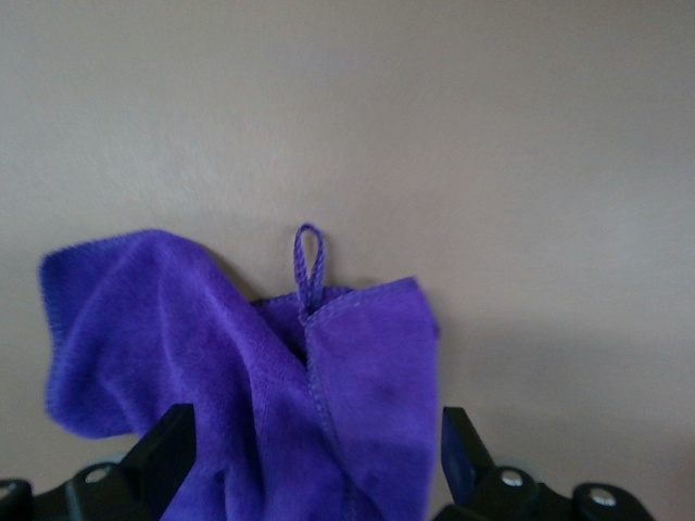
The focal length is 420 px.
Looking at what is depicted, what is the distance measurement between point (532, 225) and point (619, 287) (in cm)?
5.2

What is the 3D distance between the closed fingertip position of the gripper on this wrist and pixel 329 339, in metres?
0.030

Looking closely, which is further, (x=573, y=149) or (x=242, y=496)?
(x=573, y=149)

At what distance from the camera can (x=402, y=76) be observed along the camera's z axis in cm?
20.5

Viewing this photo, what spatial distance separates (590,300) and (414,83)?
137 millimetres

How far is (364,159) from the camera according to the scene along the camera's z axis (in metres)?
0.206

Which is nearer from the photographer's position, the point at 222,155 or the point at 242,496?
the point at 242,496

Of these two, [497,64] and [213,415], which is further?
[497,64]

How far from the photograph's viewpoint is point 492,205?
204mm

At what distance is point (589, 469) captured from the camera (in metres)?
0.205

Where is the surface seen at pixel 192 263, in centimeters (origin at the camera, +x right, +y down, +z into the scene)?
(-7.2, 0.0, 19.3)

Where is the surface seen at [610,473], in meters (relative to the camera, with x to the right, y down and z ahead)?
(0.128, 0.104, 0.205)

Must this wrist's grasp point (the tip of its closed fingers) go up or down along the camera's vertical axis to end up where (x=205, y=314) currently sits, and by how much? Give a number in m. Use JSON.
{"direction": "up", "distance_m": 0.036}

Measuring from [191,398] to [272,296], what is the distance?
0.058 metres

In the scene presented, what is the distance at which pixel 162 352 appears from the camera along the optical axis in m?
0.199

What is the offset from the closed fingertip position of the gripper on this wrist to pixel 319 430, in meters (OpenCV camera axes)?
(-0.002, 0.013, 0.018)

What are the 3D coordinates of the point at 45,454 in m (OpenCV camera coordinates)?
(-0.156, 0.098, 0.213)

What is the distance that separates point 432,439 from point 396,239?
0.306 ft

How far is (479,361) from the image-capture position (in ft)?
0.676

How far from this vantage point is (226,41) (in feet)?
0.678

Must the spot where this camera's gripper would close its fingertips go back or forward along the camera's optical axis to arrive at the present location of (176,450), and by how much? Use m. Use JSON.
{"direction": "back", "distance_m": 0.029}

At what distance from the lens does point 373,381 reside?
7.02 inches

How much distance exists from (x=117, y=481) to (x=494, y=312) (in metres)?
0.167

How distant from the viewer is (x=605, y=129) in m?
0.203

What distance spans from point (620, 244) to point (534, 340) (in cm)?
6.3
